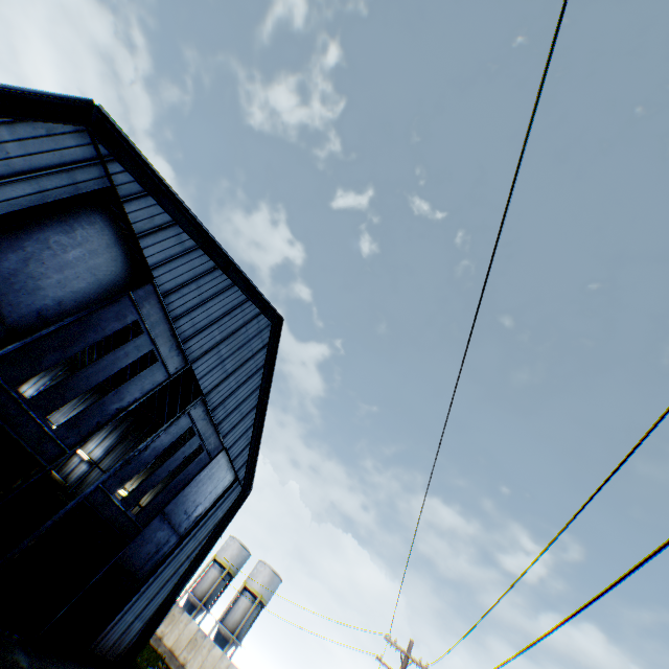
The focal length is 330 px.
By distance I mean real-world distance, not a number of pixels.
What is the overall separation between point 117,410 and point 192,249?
7292mm

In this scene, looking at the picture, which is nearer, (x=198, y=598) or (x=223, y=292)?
(x=223, y=292)

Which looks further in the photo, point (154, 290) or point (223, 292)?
point (223, 292)

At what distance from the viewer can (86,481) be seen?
26688 mm

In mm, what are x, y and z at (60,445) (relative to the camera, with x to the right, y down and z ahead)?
(-9933, 4030, 12109)

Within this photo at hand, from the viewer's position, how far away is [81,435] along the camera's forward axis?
1263 cm

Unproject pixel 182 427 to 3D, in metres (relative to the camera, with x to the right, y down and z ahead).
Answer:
(-7.64, 4.65, 16.81)

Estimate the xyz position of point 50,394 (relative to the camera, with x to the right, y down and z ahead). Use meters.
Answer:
(-9.60, 2.03, 11.32)

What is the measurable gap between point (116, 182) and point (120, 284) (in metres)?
3.67

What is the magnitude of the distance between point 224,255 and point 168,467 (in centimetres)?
1099

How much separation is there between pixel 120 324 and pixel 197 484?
447 inches

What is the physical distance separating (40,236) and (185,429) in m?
10.4

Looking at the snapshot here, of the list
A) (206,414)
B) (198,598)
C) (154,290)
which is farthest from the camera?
(198,598)

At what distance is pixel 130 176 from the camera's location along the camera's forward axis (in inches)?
448

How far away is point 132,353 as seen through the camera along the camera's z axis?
1333 centimetres

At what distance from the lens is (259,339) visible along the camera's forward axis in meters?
20.0

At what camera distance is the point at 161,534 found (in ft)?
59.8

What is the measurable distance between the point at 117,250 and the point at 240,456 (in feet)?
49.6

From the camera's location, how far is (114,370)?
12930 mm

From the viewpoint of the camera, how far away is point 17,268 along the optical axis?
10.0m

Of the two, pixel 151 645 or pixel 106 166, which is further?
pixel 151 645

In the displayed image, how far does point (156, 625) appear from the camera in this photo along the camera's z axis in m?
20.0

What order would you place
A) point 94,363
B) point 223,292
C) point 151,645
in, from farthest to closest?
point 151,645
point 223,292
point 94,363
